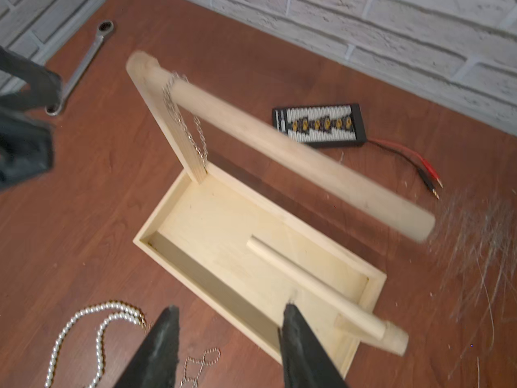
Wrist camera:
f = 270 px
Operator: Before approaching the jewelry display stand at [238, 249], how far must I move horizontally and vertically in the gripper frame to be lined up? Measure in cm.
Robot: The gripper should go 1 cm to the right and 19 cm down.
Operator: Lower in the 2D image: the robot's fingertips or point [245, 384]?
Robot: Point [245, 384] is lower in the 2D image.
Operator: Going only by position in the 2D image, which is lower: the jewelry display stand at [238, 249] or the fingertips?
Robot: In the 2D image, the fingertips appear lower than the jewelry display stand at [238, 249].
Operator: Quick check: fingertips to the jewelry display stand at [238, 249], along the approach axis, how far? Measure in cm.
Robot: Roughly 24 cm ahead of the tips.
